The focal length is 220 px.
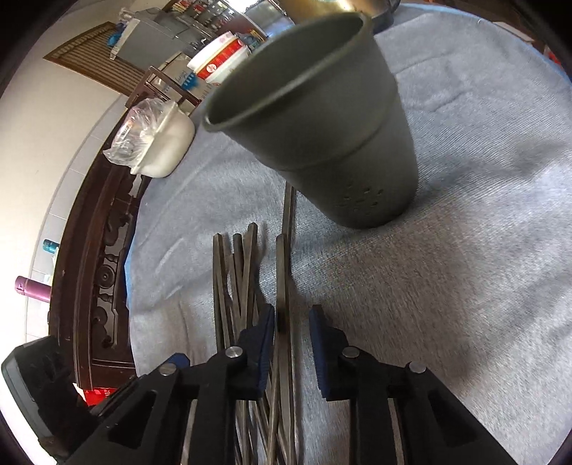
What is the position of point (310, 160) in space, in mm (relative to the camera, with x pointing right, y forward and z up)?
(7, 71, 32)

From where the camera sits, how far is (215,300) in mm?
175

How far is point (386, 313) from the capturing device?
0.348 feet

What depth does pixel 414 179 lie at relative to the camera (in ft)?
0.335

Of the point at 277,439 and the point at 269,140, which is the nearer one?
the point at 269,140

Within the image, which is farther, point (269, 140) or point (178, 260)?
point (178, 260)

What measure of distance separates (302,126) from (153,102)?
1.484 ft

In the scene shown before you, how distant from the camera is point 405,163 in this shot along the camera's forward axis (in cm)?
8.7

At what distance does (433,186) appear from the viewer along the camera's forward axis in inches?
4.08

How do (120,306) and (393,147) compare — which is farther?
(120,306)

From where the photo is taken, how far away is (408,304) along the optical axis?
100mm

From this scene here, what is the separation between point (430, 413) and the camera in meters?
0.043

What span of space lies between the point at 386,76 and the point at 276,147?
47 mm

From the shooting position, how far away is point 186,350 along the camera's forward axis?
0.655 ft

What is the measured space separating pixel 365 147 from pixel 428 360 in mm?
103

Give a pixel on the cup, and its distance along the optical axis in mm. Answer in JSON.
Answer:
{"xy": [321, 136], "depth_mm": 60}

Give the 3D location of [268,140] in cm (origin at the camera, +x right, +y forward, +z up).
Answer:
(-0.7, 6.2, 3.5)

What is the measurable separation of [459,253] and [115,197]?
0.681 meters
